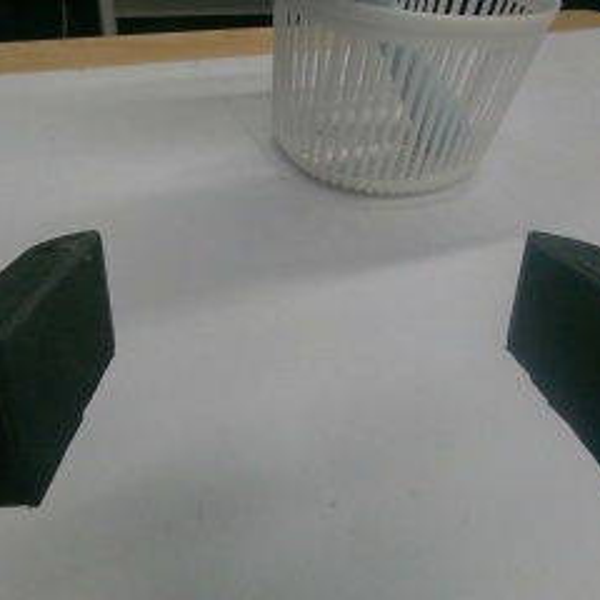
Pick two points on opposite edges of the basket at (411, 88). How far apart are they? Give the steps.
Physical size ~ 12.2 cm
Edge pixels: (273, 98), (513, 98)
Size in pixels = 513 - 273 = 240 px
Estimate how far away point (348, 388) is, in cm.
20.4
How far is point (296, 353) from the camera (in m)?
0.21
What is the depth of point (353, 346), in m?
0.22
